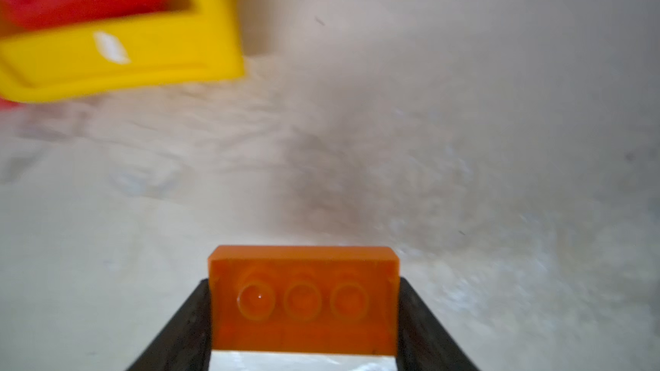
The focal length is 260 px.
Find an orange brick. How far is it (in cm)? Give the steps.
Pixel: (309, 298)
Edges: (211, 299), (397, 301)
Size in the image = sqrt((397 - 211)^2 + (301 - 299)^2) = 186 px
Real size: about 6.1 cm
Distance = focal length * real size / size in the image = 260 * 6.1 / 186 = 8.5 cm
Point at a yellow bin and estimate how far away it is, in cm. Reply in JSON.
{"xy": [176, 45], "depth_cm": 10.9}
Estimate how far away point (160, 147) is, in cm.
15.2
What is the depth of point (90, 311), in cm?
15.6
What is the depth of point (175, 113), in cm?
15.1
